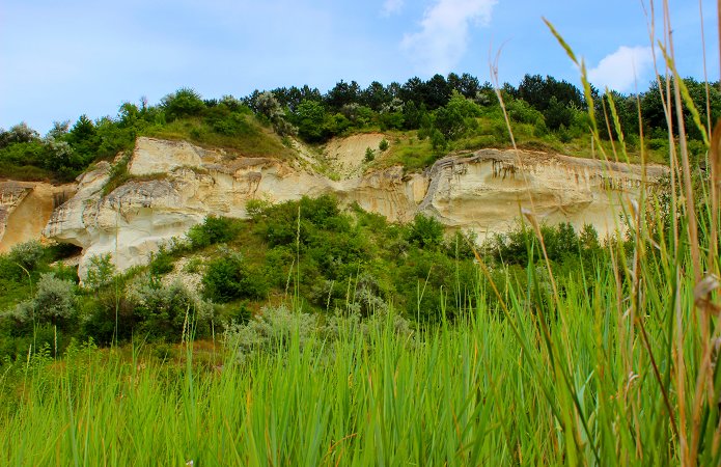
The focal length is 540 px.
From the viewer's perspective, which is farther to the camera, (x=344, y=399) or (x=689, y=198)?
(x=344, y=399)

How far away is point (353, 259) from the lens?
18766 mm

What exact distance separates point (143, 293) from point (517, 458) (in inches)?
529

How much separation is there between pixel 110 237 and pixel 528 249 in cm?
2119

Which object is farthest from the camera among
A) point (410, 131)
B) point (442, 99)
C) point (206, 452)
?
point (442, 99)

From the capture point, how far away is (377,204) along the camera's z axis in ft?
80.9

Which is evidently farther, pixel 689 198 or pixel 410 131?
pixel 410 131

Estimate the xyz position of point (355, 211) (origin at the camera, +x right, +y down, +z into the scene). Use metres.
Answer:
(-0.23, -1.00, 24.09)

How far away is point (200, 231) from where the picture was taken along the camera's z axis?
66.7 ft

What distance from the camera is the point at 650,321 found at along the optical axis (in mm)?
1271

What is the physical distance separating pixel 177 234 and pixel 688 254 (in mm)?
20356

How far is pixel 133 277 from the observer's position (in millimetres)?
18297

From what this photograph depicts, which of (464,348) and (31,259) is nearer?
(464,348)

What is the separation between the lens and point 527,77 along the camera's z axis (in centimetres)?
3878

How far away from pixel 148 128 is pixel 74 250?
234 inches

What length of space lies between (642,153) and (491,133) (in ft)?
80.2

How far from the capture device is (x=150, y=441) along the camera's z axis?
1.74m

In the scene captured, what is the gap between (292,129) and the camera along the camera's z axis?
31.0 meters

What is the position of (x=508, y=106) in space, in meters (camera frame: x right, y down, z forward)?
(7.71, -6.61, 28.06)

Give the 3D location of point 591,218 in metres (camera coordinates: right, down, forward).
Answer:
(9.60, -0.62, 22.41)

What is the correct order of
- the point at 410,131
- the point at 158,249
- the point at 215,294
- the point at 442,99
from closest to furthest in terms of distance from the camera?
the point at 215,294
the point at 158,249
the point at 410,131
the point at 442,99

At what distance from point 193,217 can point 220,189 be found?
194 cm

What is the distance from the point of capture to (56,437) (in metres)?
1.85
